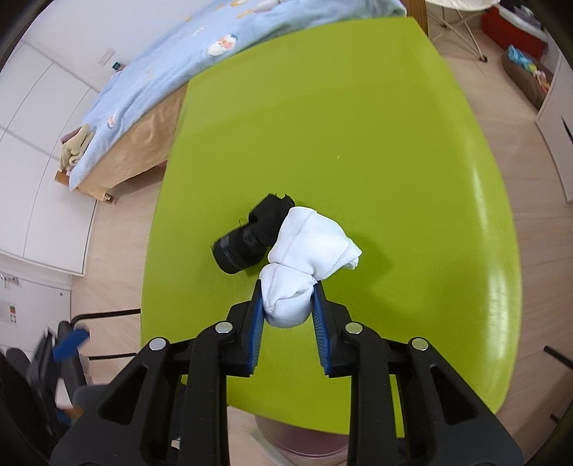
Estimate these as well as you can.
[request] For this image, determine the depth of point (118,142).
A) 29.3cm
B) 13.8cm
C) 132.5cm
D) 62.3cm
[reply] D) 62.3cm
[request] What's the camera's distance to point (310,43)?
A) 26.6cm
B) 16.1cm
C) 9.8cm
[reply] A) 26.6cm
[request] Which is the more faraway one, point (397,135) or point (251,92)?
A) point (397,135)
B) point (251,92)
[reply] B) point (251,92)
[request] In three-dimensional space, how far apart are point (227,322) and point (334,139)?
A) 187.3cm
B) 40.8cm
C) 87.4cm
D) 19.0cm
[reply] D) 19.0cm
